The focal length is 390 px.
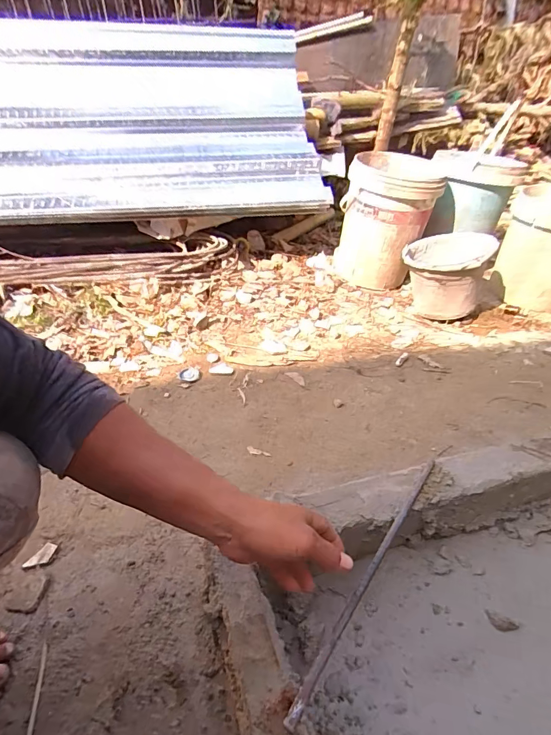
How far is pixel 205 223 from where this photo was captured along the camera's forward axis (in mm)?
1510

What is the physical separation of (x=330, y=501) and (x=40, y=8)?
7.644ft

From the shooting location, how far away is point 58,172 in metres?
1.551

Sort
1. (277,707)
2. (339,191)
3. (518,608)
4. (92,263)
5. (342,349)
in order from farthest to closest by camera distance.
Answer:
(339,191) → (92,263) → (342,349) → (518,608) → (277,707)

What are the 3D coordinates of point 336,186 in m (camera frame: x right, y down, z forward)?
(0.320, -0.932, 2.191)

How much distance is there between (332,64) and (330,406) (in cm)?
198.4

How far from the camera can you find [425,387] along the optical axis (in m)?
1.011

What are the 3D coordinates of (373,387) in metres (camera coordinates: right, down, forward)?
(0.251, 0.059, 1.002)

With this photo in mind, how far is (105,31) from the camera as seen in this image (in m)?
1.779

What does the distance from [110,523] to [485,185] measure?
1.526m

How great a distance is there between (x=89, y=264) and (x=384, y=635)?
4.552 feet

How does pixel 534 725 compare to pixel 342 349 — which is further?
pixel 342 349

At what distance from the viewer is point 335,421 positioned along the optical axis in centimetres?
88.9

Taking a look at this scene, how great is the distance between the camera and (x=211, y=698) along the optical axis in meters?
0.435

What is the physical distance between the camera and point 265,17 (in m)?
2.338

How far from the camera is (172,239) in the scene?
60.17 inches

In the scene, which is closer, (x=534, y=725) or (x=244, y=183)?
(x=534, y=725)

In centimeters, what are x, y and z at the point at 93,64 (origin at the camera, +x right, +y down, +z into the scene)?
(-76.1, -124.2, 177.5)

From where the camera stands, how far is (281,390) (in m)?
0.989

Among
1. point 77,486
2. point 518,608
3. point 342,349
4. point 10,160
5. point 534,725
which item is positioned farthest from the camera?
point 10,160

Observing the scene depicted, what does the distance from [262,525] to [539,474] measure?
51.6cm

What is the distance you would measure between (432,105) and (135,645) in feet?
8.848

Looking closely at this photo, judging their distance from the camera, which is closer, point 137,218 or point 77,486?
point 77,486
